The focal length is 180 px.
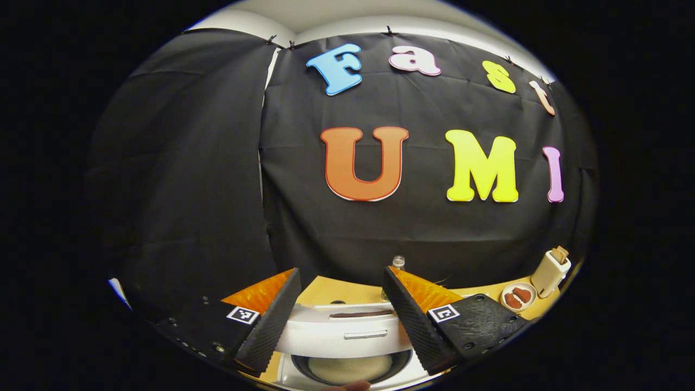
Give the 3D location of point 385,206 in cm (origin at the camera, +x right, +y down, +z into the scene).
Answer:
(13.1, 3.1, 56.7)

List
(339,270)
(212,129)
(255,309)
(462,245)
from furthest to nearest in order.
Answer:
(339,270)
(462,245)
(212,129)
(255,309)

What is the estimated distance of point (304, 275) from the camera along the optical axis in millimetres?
681

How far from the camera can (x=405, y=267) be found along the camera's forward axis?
1.873 feet

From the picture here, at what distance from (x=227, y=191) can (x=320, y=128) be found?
0.43 m

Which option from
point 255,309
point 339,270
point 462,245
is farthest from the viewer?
point 339,270

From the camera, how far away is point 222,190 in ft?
1.60

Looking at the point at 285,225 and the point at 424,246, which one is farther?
the point at 285,225

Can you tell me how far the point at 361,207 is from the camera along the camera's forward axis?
0.58 meters

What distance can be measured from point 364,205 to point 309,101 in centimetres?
51.9

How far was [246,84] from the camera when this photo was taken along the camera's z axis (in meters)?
0.47

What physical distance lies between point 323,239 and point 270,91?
761mm

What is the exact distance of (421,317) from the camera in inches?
2.51

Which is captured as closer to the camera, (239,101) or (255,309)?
(255,309)

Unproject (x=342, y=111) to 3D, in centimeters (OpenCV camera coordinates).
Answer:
(-1.6, -37.1, 57.4)

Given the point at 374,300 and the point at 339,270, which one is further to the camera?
the point at 339,270

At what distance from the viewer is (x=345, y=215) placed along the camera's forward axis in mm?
597

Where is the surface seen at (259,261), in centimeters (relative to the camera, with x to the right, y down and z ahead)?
(-35.7, 29.3, 60.2)

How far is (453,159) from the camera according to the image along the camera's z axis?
0.50 m

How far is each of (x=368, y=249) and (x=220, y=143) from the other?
682 mm

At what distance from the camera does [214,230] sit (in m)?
0.46

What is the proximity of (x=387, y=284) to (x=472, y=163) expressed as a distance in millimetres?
575

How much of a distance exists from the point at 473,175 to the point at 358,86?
0.57 m
